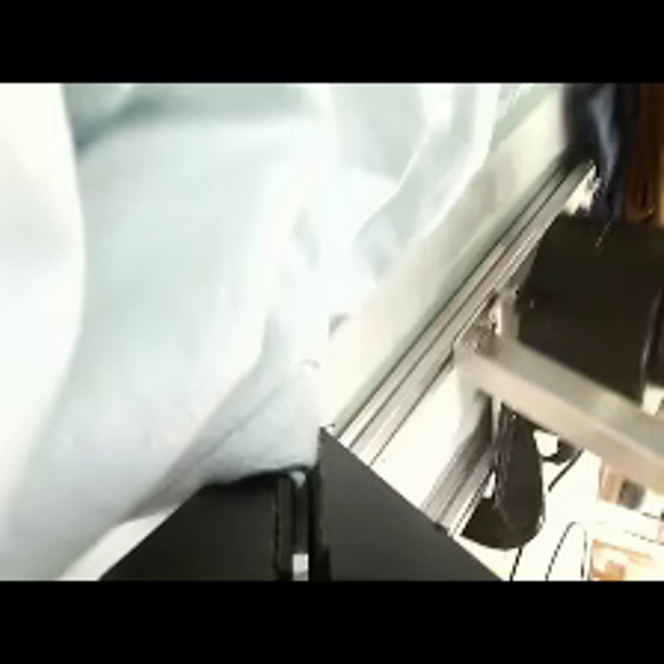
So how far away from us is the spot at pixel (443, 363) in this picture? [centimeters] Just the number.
36.3
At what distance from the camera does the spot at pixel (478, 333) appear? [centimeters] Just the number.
37.2
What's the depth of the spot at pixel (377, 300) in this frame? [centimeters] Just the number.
30.7
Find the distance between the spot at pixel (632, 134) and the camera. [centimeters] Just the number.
50.1
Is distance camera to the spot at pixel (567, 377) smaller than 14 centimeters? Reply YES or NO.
NO
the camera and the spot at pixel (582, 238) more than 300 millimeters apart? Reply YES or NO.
YES
